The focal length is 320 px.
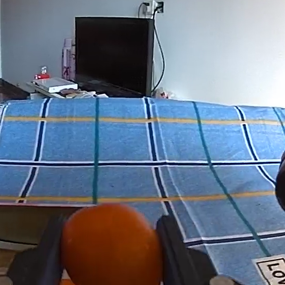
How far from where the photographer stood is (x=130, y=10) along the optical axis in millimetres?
1931

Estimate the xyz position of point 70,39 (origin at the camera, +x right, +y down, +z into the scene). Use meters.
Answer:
(-0.554, -0.816, 2.351)

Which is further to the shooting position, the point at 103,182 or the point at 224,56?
the point at 224,56

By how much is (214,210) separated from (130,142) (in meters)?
0.160

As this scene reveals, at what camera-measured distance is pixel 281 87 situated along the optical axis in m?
1.316

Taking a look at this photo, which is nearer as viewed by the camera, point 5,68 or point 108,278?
point 108,278

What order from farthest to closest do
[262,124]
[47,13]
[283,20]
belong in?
[47,13], [283,20], [262,124]

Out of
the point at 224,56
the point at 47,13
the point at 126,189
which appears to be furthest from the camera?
the point at 47,13

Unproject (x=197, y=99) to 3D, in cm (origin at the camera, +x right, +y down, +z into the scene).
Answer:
(30.1, -23.4, 168.6)

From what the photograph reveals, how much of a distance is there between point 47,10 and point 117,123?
2.792 m

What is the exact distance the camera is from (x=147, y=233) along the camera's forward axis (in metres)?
0.103

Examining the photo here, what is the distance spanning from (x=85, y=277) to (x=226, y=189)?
304 mm

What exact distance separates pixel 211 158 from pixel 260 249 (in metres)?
0.185

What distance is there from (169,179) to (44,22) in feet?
9.708

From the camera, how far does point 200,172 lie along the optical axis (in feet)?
1.350

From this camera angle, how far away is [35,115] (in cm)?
43.8

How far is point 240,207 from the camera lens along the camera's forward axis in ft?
1.107

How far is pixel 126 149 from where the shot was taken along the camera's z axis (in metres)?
0.427

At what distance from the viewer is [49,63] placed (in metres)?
2.928

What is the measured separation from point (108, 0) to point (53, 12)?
0.864m

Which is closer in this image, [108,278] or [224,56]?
[108,278]

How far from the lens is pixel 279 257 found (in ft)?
0.851

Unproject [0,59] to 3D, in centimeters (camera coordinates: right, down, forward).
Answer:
(-202.0, -120.9, 410.6)
